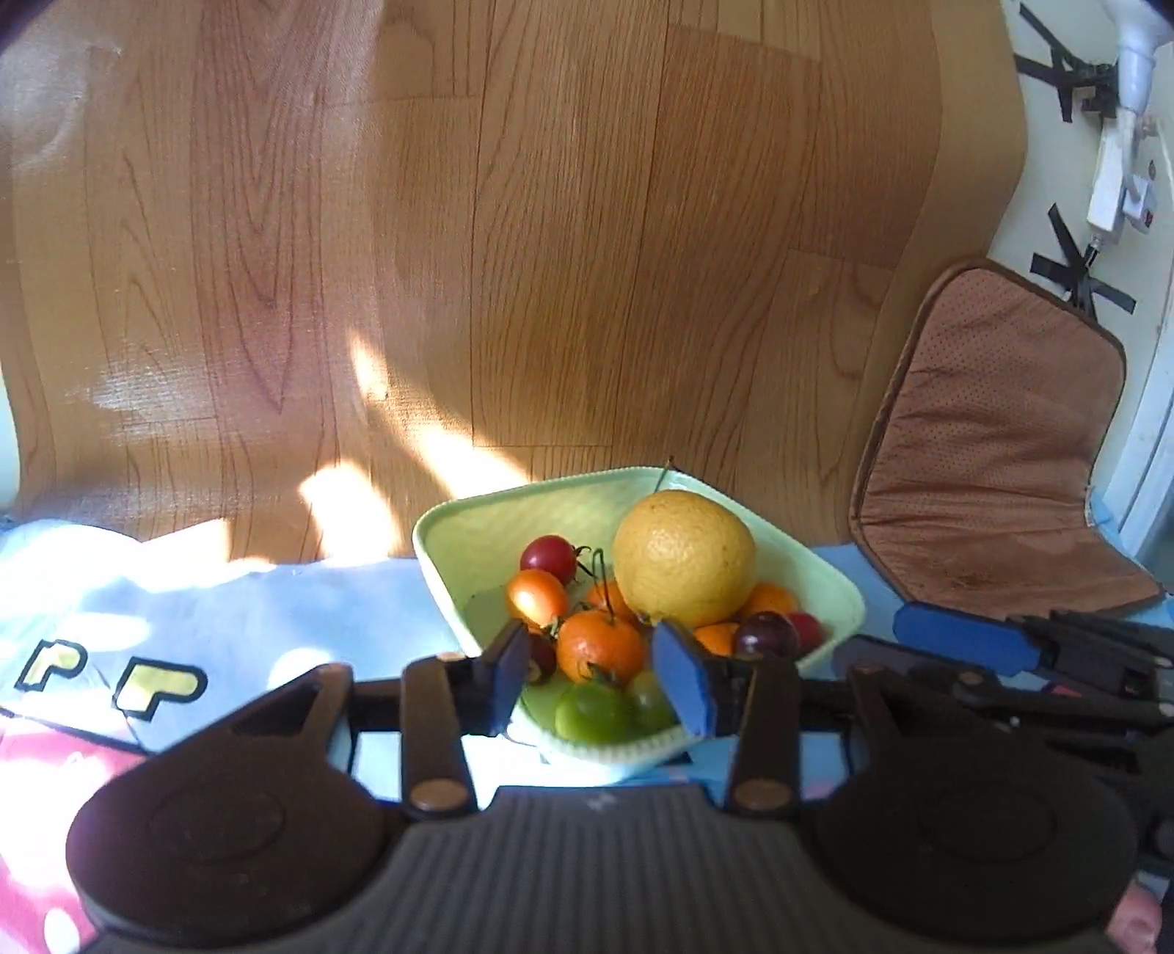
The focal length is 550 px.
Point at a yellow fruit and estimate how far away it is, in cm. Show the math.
Position in the image: (682, 555)
Endpoints: (619, 526), (747, 595)
Size in pixels = sqrt((747 - 619)**2 + (595 - 526)**2) = 145 px
Actual size ~ 6.3 cm
Depth = focal length * actual size / size in pixels = 550 * 6.3 / 145 = 23.9 cm
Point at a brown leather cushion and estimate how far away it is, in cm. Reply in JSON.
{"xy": [1000, 402], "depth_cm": 35.8}
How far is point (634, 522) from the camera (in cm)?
23.6
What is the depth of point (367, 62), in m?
0.195
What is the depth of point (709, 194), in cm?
25.8
